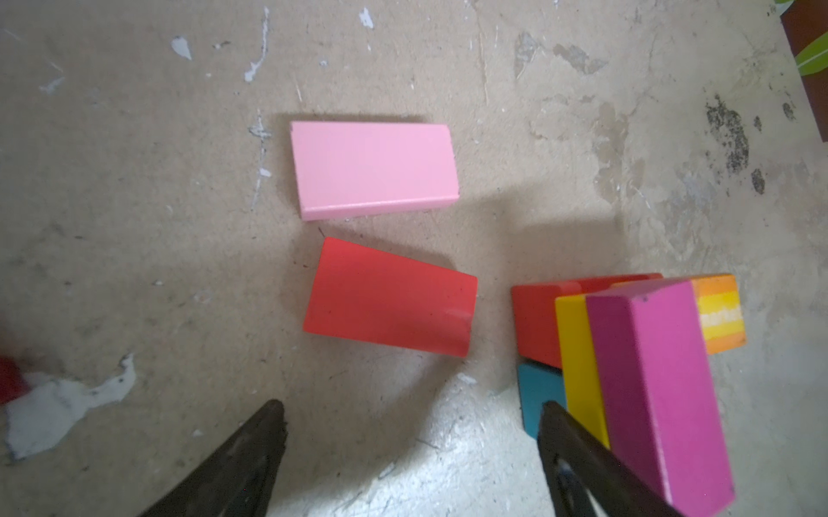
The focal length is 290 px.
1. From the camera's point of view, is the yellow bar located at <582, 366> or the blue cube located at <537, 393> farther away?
The blue cube is the farther one.
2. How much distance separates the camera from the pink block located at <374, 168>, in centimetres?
Approximately 10.5 centimetres.
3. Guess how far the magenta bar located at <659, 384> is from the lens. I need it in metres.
I'd estimate 0.078 metres.
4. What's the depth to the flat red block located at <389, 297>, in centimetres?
I'd estimate 10.2 centimetres.
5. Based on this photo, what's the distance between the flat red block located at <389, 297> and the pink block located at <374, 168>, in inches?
About 1.7 inches, straight-line.
